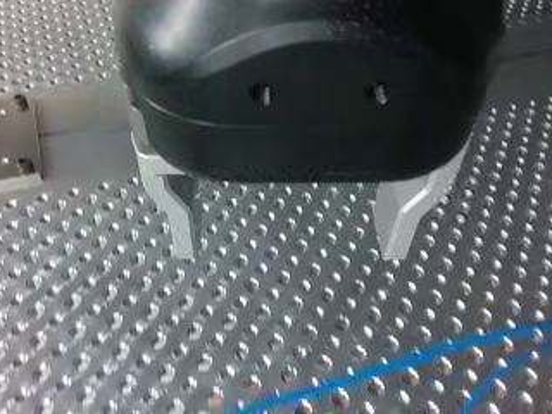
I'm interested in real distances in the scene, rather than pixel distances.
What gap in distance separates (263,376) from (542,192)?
0.810 feet

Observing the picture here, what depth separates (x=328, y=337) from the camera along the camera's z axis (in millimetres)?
288

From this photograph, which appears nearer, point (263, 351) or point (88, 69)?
point (263, 351)

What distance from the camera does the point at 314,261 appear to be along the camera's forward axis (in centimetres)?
32.4

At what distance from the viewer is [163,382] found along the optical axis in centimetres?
26.3

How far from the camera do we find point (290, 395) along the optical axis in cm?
26.3

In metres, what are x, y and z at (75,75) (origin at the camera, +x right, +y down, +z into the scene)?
(-0.173, -0.113, 0.448)

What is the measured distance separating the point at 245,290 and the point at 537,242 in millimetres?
193

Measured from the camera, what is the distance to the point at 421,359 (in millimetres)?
283

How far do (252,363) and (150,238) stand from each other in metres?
0.106

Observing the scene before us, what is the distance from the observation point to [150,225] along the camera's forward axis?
33.5 centimetres

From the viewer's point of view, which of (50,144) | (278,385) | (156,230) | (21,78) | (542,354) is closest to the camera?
(278,385)

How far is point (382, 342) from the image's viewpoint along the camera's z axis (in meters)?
0.289

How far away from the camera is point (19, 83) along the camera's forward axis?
434mm

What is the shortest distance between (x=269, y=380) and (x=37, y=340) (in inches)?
4.96

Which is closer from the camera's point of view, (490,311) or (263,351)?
(263,351)

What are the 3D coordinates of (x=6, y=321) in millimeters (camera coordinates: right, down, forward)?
(-147, 63, 279)
